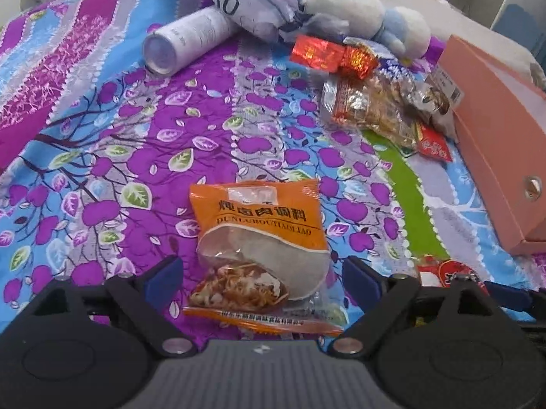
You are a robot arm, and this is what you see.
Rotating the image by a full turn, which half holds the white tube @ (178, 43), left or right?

left

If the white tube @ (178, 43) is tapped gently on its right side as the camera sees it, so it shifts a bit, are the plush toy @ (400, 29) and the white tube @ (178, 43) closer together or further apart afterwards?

further apart

